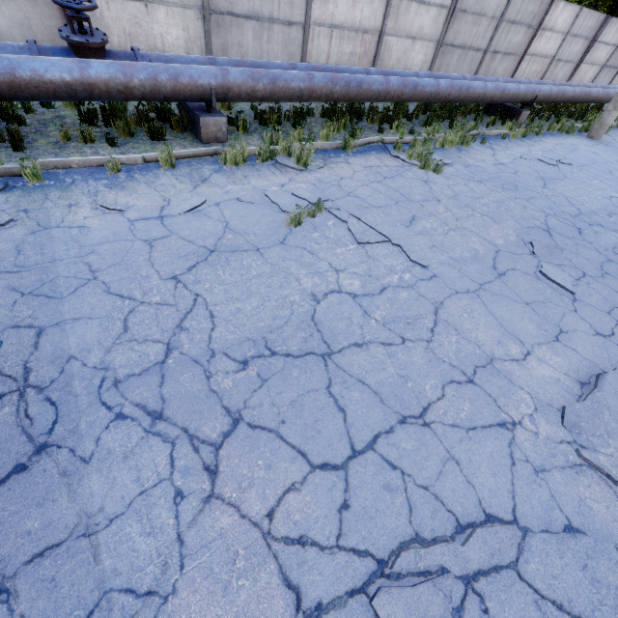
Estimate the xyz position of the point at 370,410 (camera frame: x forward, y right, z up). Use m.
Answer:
(2.89, 0.57, -0.95)

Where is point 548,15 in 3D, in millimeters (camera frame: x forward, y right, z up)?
(13344, 10362, 12656)

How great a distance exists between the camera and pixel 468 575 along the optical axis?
2.14 m

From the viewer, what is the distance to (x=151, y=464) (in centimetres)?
233

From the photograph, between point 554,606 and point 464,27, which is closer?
point 554,606

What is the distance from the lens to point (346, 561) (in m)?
2.10

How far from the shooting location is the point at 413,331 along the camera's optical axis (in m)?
3.68

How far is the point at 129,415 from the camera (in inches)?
101

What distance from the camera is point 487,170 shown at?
26.5 feet

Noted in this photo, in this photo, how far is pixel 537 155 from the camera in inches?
376

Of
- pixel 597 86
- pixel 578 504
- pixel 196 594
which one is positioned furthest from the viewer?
pixel 597 86

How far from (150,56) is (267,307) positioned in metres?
6.10

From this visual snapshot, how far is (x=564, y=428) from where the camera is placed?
3061mm

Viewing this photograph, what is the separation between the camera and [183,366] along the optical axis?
293 cm

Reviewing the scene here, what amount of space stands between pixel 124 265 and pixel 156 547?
3.00 metres

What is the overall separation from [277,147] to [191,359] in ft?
18.1

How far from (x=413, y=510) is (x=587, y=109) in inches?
880

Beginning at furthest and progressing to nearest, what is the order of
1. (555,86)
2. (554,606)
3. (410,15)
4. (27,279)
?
(555,86) → (410,15) → (27,279) → (554,606)

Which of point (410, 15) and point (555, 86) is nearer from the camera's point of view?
point (410, 15)

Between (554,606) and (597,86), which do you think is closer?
(554,606)

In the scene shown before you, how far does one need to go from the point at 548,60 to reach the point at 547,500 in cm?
2126

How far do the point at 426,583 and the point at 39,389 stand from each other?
10.8 ft

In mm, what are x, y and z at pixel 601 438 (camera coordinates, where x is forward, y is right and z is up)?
(3037, 2871, -1277)
